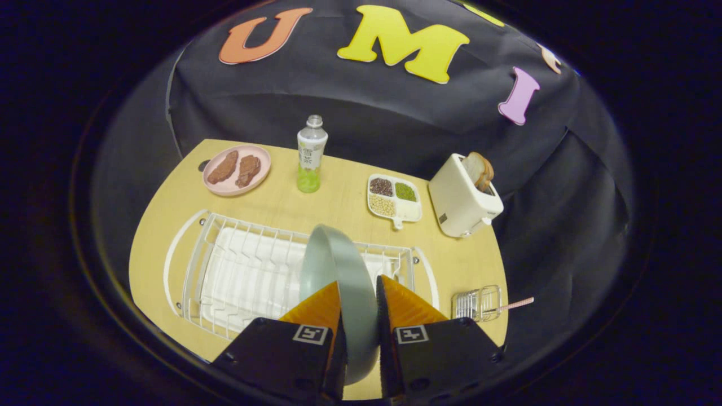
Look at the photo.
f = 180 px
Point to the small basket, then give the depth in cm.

<477, 302>, 32.0 centimeters

